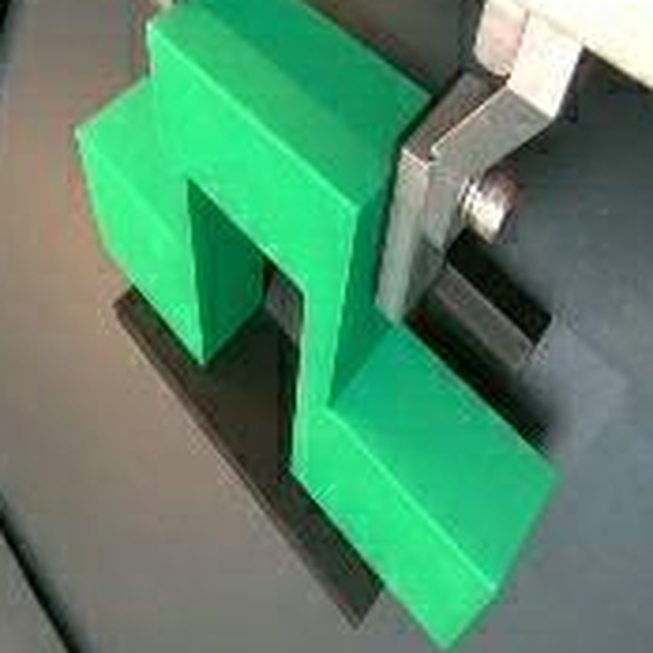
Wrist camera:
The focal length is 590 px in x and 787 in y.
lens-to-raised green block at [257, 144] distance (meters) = 0.120
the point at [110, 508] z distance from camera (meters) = 0.273
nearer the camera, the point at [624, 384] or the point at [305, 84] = point at [305, 84]
